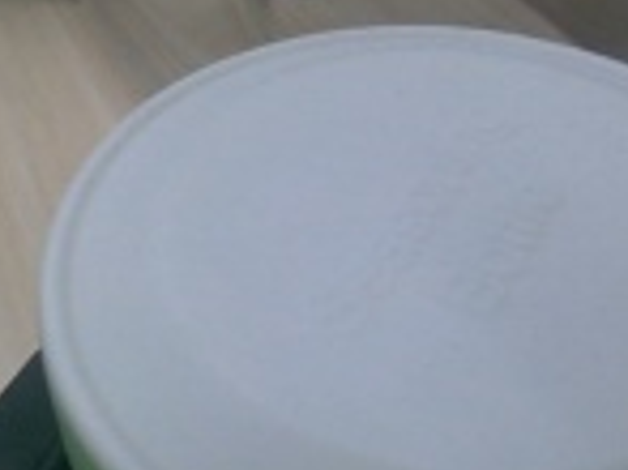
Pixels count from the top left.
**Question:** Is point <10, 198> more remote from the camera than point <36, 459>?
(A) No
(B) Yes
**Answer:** (B)

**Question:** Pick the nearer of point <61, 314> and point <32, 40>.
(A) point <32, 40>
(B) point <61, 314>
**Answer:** (B)

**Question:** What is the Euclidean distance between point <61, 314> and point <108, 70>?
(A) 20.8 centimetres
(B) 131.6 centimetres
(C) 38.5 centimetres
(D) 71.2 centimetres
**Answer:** (C)

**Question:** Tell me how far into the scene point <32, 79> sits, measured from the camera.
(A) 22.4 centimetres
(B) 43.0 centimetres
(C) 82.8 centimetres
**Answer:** (B)

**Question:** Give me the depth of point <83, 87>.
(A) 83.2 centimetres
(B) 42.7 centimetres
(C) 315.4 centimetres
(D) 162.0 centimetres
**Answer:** (B)

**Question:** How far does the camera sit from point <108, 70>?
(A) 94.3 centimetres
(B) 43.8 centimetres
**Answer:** (B)

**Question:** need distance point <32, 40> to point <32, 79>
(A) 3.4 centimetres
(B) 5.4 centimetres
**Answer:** (A)

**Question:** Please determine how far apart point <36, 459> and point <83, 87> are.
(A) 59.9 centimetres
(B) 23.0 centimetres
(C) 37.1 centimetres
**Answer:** (C)

